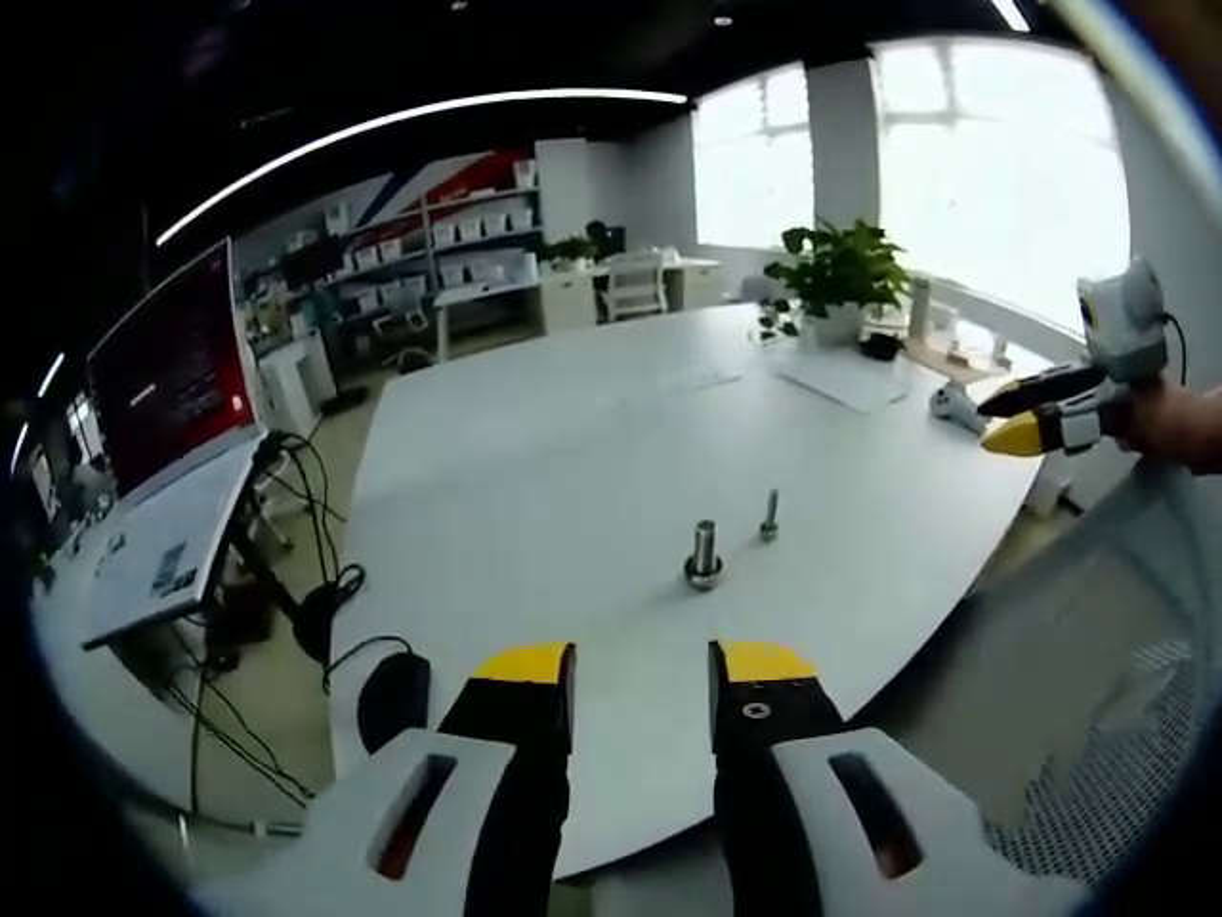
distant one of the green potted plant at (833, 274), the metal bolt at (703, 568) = green potted plant
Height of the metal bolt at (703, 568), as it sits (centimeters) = 7
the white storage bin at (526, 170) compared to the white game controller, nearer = white game controller
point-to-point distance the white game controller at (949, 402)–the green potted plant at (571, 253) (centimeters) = 348
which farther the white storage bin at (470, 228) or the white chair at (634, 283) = white storage bin
